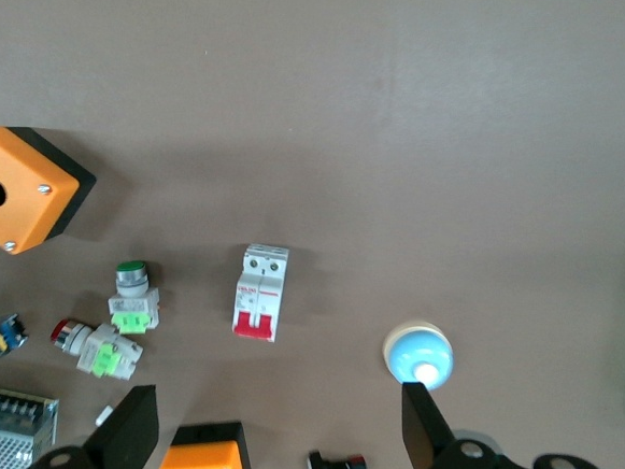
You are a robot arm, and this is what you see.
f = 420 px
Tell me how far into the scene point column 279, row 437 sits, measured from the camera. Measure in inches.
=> 17.6 inches.
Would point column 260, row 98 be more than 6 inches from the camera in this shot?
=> Yes.
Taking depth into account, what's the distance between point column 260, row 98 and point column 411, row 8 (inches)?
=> That's roughly 5.6 inches.
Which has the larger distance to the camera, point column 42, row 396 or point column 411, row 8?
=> Point column 42, row 396 sits farther back.
